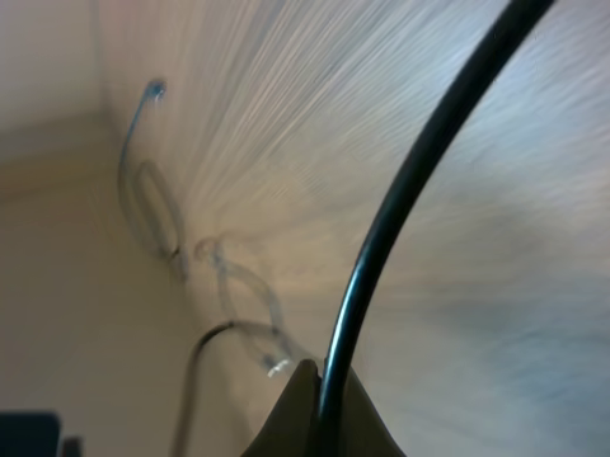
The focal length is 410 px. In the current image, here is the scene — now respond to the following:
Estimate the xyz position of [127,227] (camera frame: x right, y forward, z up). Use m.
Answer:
(-0.340, 0.809, 0.001)

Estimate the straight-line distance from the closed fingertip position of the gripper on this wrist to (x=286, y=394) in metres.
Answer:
0.023

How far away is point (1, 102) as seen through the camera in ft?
2.160

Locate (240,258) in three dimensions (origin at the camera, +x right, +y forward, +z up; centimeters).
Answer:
(-6.1, 40.1, -2.9)

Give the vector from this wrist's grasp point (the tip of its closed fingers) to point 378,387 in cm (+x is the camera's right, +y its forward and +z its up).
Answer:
(4.2, 16.6, -6.7)

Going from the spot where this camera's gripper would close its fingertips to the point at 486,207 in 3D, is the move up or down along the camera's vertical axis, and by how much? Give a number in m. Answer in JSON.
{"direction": "up", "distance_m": 0.042}

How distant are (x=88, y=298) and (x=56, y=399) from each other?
0.173 meters

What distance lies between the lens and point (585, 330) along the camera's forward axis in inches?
4.88

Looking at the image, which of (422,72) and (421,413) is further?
(421,413)

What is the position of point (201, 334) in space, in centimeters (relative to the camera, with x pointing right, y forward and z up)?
(-20.0, 81.3, -20.7)

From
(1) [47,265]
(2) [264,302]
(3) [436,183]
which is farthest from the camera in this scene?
(1) [47,265]

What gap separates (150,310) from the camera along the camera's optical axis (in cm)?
80.4

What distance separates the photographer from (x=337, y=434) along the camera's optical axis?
0.213 ft

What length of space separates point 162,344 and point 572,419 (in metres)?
0.774

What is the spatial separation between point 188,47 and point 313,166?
163mm

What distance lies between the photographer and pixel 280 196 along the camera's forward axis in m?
0.274

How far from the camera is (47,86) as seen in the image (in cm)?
67.1

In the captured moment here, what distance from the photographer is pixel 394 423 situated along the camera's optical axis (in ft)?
0.853

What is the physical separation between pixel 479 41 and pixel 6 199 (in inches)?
32.86

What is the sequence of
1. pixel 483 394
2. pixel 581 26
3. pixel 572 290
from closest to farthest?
pixel 581 26, pixel 572 290, pixel 483 394

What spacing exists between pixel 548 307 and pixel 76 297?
79.8 cm

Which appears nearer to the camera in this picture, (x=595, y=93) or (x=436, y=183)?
(x=595, y=93)

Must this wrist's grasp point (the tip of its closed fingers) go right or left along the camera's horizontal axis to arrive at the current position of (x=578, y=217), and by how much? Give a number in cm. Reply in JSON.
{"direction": "right", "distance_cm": 7.4}

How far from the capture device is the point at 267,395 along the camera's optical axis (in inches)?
20.98

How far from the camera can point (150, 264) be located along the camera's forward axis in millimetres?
816

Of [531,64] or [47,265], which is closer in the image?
[531,64]

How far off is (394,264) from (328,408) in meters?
0.134
